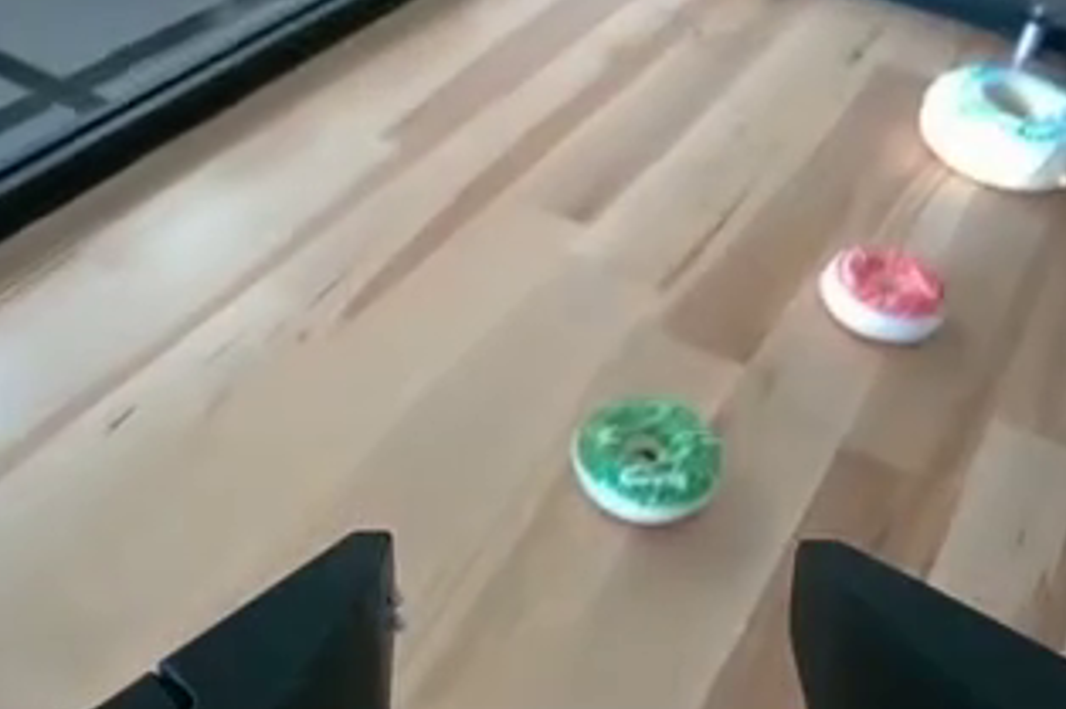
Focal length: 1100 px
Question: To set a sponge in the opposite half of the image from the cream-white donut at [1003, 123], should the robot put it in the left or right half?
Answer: left

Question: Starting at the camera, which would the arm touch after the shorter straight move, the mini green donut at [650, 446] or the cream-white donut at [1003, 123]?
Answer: the mini green donut

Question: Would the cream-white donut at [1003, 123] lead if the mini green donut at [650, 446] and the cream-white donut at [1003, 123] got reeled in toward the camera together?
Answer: no

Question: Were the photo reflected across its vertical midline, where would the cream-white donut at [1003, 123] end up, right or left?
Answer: left

